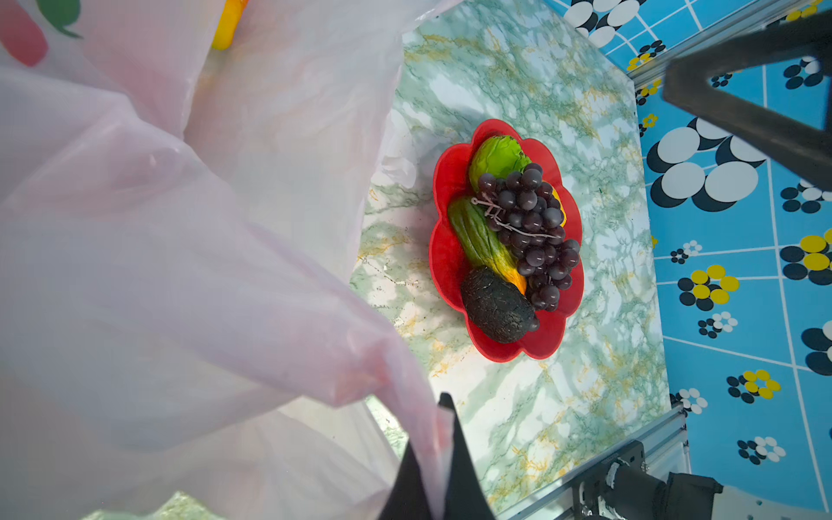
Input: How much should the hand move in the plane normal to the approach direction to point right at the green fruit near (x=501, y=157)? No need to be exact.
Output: Right by 74 millimetres; up by 24 millimetres
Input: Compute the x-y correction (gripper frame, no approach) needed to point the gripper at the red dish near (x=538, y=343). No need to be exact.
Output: Right by 123 millimetres; down by 158 millimetres
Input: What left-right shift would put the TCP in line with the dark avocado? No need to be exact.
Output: Right by 68 millimetres
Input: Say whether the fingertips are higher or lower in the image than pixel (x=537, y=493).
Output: Higher
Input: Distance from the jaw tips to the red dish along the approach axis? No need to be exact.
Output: Roughly 185 millimetres
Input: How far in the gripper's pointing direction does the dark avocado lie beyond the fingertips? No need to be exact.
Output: Roughly 161 millimetres
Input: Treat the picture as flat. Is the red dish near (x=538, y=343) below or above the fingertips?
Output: Above
